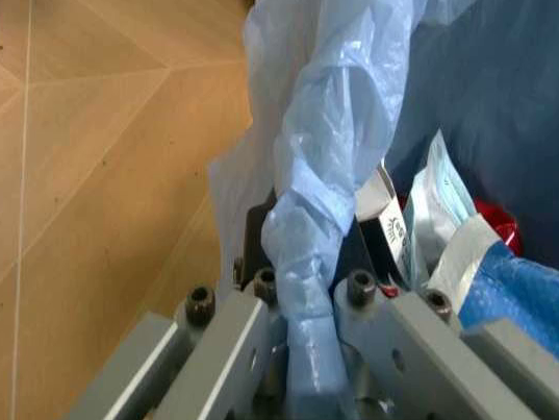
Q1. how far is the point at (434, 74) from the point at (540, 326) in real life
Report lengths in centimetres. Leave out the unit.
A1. 10.9

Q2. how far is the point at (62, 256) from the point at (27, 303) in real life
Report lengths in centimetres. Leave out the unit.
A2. 5.0

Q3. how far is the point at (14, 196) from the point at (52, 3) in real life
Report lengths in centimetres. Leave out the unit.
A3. 25.5

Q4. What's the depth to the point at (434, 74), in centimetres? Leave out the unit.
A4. 19.5

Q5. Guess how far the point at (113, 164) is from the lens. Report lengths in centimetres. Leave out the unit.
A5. 43.3

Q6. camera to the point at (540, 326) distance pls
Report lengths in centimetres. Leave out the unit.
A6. 14.5

